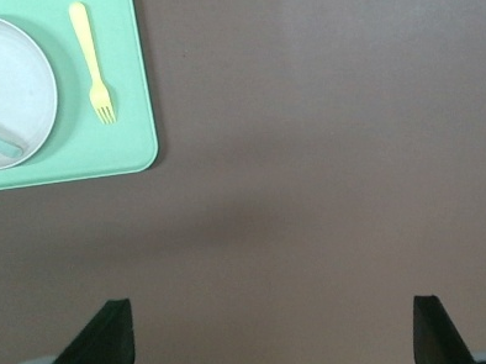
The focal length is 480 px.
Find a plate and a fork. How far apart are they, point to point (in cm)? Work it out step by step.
Plate: at (0, 73), depth ≈ 61.7 cm
Fork: at (90, 63), depth ≈ 61.2 cm
Gap in the image plane ≈ 12.1 cm
Depth gap = 61.7 − 61.2 = 0.5 cm
Total distance = √(gap in the image plane² + depth gap²) = √(12.1² + 0.5²) = 12.1 cm
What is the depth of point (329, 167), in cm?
62.8
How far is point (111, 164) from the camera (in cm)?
63.3
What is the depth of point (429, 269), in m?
0.644
